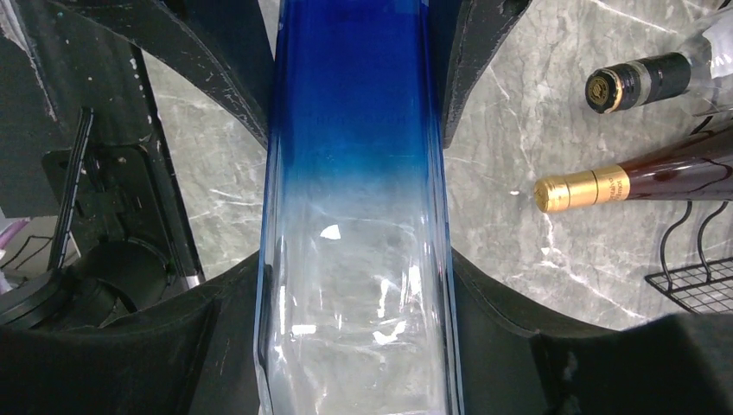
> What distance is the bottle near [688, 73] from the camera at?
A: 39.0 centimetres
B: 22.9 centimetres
B
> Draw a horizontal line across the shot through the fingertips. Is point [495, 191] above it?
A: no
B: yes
B
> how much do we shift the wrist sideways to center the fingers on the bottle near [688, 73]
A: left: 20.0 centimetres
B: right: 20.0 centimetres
B
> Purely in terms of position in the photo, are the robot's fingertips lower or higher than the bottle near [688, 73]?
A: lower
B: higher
A
